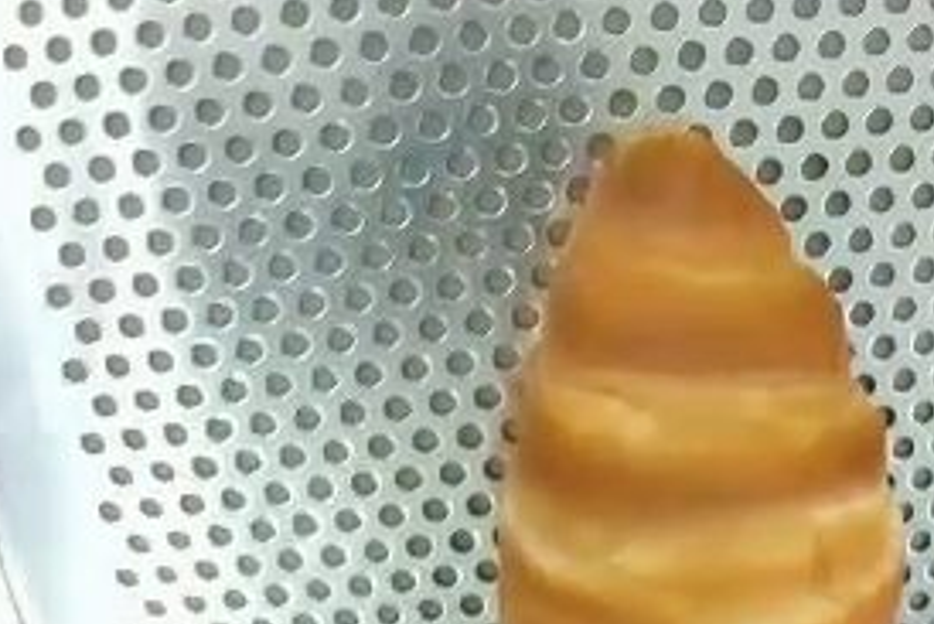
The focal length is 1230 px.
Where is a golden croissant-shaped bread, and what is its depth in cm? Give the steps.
Position in the image: (700, 530)
Opposite edges: (501, 524), (889, 505)
Span in pixels = √((889 - 501)² + (524 - 505)²) = 388 px
True span ≈ 6.2 cm
Depth = focal length · true span / span in pixels = 1230 · 6.2 / 388 = 19.7 cm
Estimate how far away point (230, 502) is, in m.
0.22
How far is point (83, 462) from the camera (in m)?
0.21
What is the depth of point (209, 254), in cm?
20.3
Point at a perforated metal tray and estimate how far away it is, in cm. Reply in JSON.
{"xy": [230, 100], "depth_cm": 19.5}
